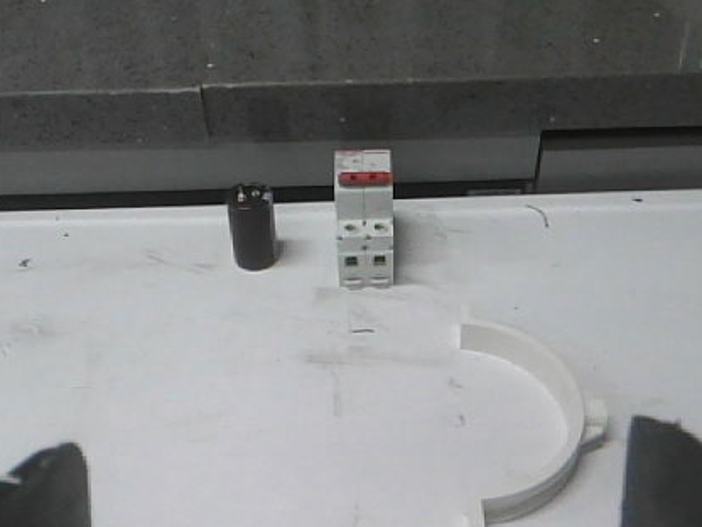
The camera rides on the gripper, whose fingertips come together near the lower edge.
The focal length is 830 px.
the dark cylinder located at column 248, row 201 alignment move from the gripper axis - left: 2.6 inches, then down: 2.6 inches
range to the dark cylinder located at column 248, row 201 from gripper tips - 16.1 inches
